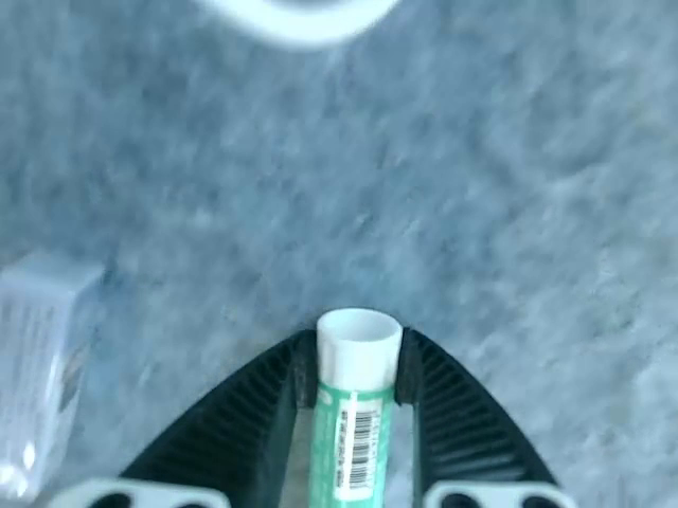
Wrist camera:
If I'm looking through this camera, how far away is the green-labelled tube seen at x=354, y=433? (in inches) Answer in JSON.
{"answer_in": 4.3}

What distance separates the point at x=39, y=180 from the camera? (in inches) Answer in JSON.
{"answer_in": 4.1}

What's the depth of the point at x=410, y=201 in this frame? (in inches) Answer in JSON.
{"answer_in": 4.3}

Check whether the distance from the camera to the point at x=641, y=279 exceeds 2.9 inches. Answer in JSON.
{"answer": true}

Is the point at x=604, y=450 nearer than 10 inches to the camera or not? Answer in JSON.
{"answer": true}

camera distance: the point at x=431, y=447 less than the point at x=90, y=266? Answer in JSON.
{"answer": true}

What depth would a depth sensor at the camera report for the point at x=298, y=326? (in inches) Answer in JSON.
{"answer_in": 4.7}

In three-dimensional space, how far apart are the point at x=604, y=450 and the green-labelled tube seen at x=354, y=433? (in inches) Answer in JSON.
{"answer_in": 3.0}

